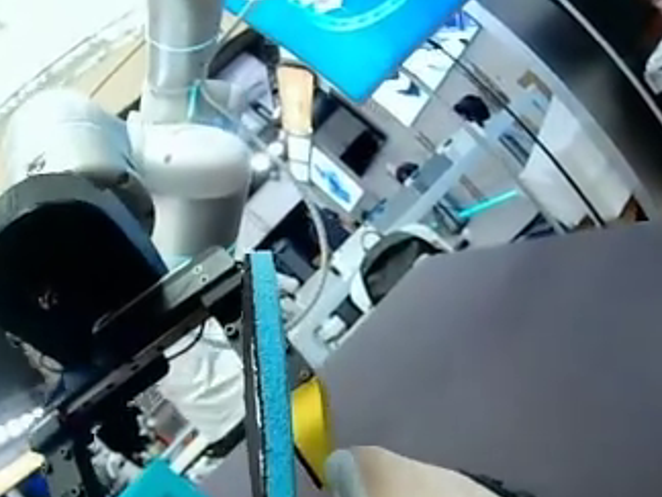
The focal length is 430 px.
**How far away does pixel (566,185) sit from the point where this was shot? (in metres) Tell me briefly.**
About 1.760 meters from the camera.

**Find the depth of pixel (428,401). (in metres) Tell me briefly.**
Looks like 0.386 meters.

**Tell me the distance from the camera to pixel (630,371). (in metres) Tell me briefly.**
Maybe 0.197 meters.

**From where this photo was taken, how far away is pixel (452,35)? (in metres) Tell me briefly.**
Roughly 3.020 meters.

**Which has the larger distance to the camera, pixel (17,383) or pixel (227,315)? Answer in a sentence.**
I think pixel (17,383).

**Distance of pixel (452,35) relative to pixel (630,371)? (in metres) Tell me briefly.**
roughly 3.419 meters

